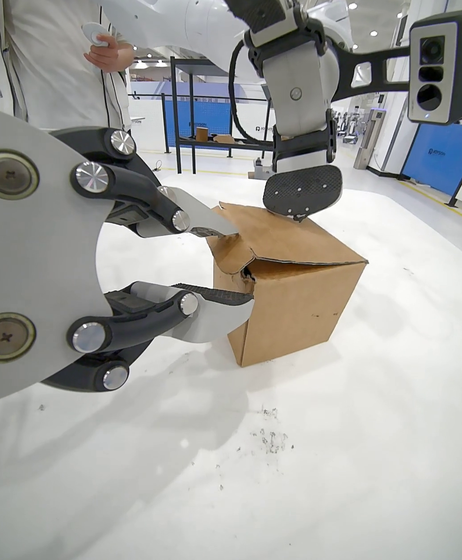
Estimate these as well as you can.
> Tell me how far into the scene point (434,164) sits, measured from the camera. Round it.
2.5 m
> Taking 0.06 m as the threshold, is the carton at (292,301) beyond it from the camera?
Yes
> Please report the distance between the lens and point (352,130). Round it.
3.5 m
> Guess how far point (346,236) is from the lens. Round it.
0.3 m
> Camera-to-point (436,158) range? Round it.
2.5 m
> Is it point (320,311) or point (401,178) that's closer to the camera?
Point (320,311)
